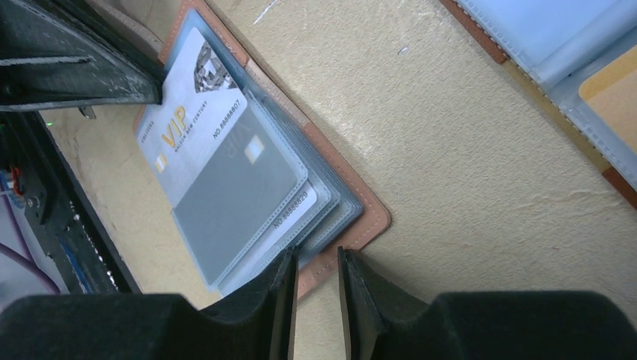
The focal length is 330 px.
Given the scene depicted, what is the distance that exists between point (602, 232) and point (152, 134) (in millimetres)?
216

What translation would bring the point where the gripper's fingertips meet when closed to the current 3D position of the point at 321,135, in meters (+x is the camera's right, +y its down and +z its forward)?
(0.000, -0.049, 0.001)

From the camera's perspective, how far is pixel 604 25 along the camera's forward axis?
81 mm

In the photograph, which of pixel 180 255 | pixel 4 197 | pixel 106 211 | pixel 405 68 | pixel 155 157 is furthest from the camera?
pixel 4 197

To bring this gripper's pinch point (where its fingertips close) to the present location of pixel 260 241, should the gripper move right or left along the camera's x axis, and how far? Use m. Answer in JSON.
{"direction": "left", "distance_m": 0.028}

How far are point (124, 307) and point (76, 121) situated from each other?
1.100ft

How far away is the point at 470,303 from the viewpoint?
0.033 m

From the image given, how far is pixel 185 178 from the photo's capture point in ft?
0.588

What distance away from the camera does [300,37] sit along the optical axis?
144mm

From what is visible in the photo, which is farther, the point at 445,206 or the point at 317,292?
the point at 317,292

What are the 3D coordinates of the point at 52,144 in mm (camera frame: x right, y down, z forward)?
(-284, -42, 337)

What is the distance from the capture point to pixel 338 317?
168mm

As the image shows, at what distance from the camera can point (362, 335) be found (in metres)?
0.079

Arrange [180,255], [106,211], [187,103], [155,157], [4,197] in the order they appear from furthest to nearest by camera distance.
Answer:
[4,197]
[106,211]
[180,255]
[155,157]
[187,103]

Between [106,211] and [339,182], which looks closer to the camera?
[339,182]

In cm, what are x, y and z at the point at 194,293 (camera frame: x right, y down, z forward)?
(-9.6, 8.1, 24.1)

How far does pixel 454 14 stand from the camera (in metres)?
0.108

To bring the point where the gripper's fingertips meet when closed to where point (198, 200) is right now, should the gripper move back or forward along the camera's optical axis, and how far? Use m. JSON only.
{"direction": "forward", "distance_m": 0.026}

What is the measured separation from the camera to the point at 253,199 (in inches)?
6.01

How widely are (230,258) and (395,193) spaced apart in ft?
0.294

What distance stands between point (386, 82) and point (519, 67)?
4.7 cm

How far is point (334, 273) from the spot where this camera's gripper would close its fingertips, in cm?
2.4

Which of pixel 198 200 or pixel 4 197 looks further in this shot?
pixel 4 197

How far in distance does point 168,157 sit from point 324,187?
0.106 meters

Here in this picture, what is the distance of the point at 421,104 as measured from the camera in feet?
0.400

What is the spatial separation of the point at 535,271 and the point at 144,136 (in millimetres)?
213

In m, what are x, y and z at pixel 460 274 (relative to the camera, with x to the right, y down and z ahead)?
(0.053, 0.036, 0.128)
